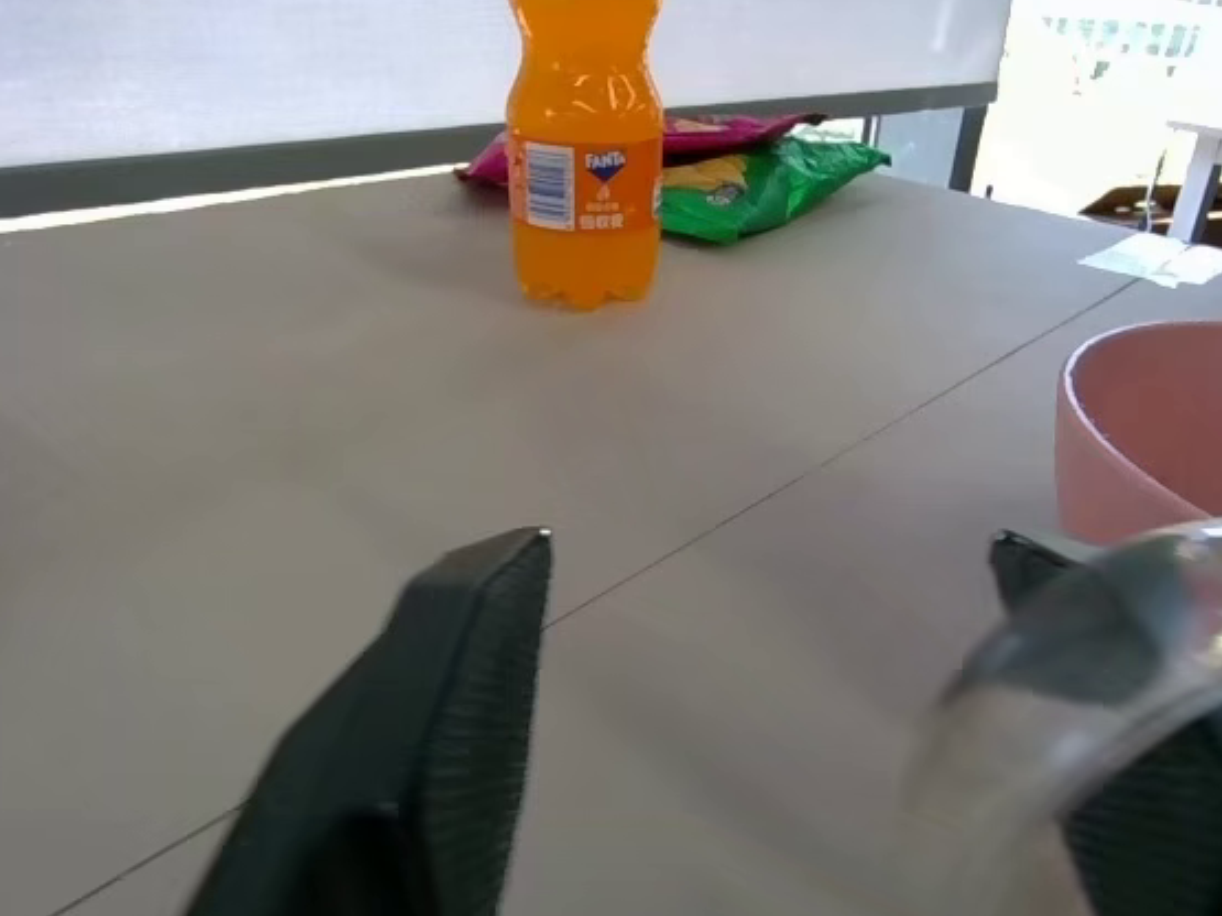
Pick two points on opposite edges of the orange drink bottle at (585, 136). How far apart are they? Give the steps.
Real size ≈ 5.9 cm
Opposite edges: (509, 136), (661, 136)
Apparent size = 661 − 509 = 152 px
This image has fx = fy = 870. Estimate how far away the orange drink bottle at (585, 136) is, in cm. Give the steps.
Distance = focal length × real size / apparent size = 870 × 5.9 / 152 = 33.8 cm
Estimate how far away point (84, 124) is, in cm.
50.4
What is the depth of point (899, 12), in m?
1.034
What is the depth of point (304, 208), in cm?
46.4
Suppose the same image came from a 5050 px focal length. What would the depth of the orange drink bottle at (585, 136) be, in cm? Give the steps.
Distance = focal length × real size / apparent size = 5050 × 5.9 / 152 = 196.0 cm
